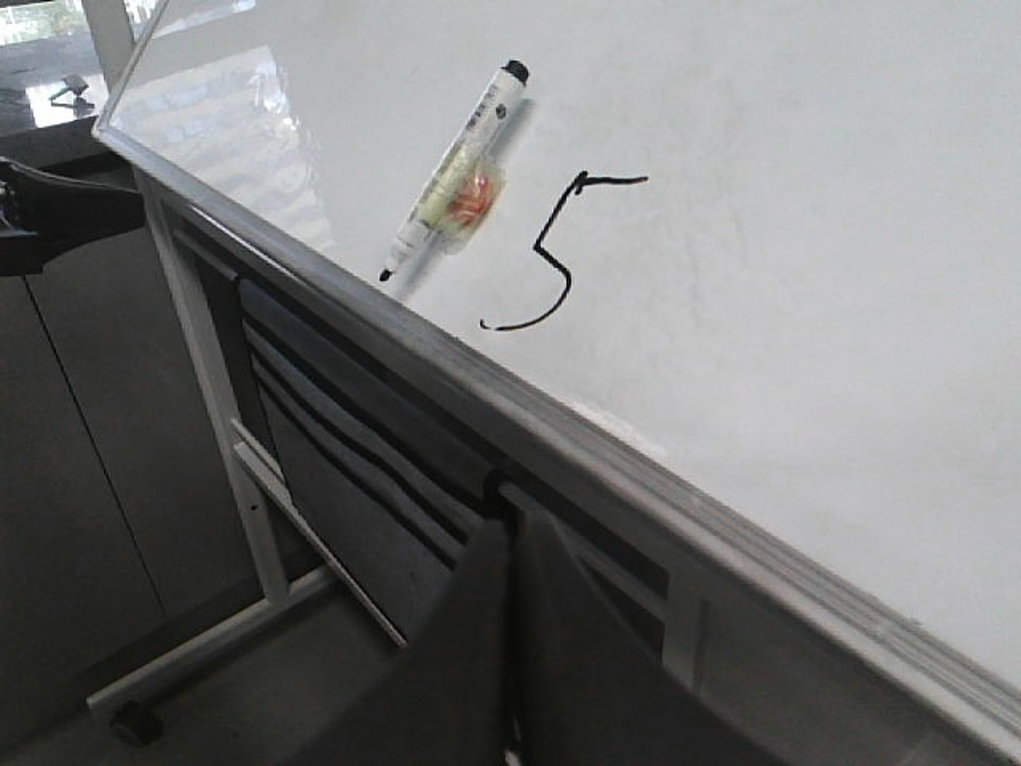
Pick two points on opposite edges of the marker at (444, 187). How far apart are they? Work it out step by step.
True size ~ 13.0 cm
Edges: (386, 280), (522, 64)
Size in pixels = sqrt((522 - 386)**2 + (280 - 64)**2) = 255 px
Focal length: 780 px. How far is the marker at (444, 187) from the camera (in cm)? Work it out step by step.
Distance = focal length * true size / size in pixels = 780 * 13.0 / 255 = 39.8 cm
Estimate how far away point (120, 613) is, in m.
1.18
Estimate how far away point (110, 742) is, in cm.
120.6
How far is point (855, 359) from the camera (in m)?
0.27
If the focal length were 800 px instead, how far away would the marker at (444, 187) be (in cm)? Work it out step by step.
Distance = focal length * true size / size in pixels = 800 * 13.0 / 255 = 40.8 cm
